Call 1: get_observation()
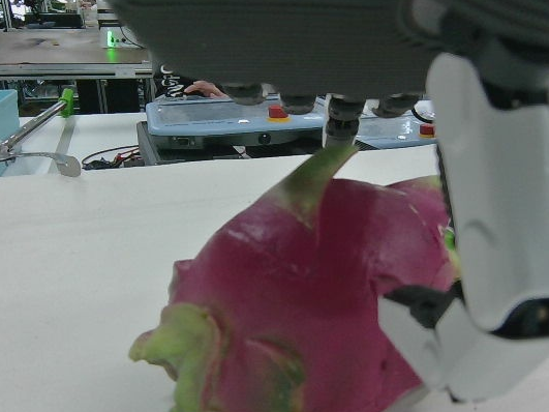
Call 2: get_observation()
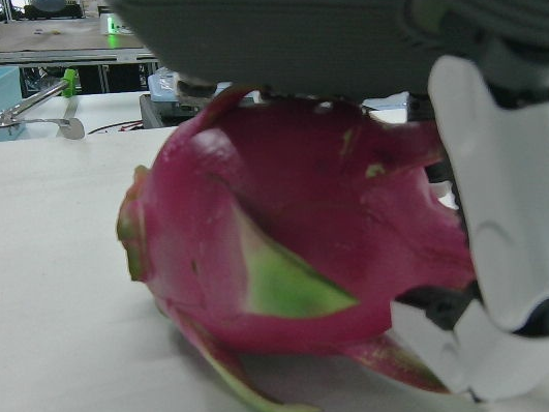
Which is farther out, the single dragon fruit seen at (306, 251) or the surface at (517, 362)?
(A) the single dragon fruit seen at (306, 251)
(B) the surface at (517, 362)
(A)
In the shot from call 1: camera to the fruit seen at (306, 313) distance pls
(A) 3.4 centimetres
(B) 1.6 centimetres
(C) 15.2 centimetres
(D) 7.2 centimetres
(C)
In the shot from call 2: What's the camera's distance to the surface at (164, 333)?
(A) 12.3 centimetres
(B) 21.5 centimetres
(B)
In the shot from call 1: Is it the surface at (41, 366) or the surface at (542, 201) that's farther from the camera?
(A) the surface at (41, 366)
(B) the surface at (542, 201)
(A)
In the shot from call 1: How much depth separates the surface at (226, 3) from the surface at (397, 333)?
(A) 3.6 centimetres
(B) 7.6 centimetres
(A)
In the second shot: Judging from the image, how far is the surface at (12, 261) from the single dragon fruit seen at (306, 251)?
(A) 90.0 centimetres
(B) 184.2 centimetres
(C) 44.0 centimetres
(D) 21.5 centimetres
(D)
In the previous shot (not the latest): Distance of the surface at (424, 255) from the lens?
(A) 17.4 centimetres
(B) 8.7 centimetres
(A)
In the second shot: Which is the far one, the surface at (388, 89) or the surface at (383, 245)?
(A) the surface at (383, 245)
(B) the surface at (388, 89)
(A)
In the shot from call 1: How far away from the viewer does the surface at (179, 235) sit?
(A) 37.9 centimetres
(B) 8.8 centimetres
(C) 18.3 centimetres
(A)
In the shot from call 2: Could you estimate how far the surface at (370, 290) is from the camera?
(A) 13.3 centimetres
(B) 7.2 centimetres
(A)
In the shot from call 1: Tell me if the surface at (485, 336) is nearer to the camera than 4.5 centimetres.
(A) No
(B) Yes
(A)
